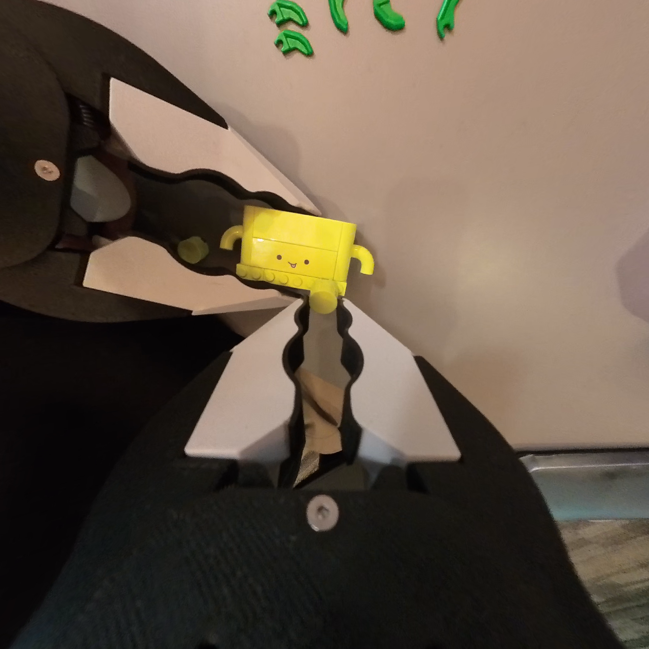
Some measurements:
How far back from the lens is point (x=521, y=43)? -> 132 mm
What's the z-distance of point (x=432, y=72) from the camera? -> 140 mm
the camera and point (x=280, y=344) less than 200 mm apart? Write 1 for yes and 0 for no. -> 1
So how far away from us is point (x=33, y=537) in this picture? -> 116 mm
